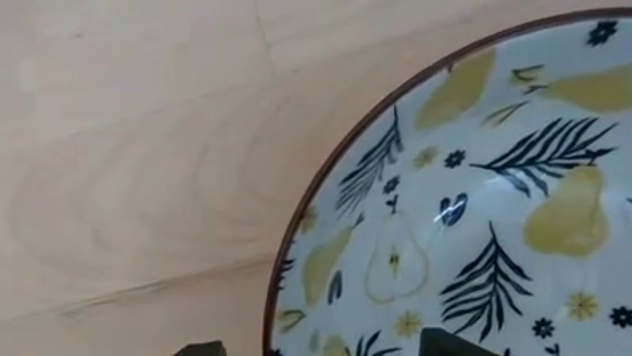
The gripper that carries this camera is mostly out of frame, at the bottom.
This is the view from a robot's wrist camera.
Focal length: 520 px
Let me know the depth of the patterned bowl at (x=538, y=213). Answer in meters. Use a full sentence. The camera's distance to the patterned bowl comes out to 0.133 metres.
What translation, sideways and vertical only, points the jaws at the patterned bowl, in meters? Use a full sentence. To point right at the patterned bowl, I need to shift 0.059 metres right and 0.021 metres up.
